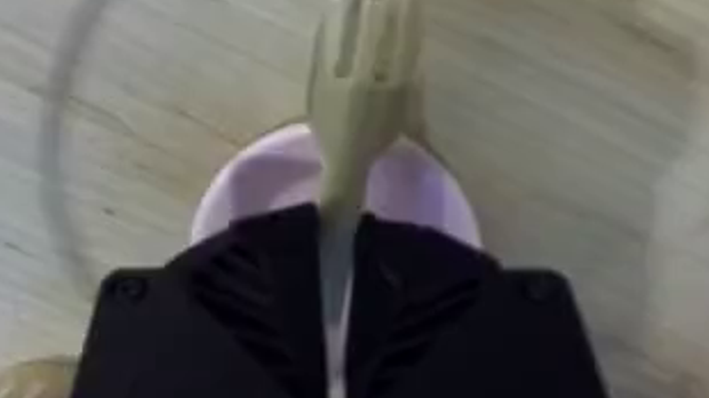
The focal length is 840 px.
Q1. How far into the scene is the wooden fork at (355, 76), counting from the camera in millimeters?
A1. 190 millimeters.

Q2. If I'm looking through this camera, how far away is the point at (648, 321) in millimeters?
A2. 241 millimeters.

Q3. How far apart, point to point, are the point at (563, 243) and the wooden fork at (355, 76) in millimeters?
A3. 84 millimeters.

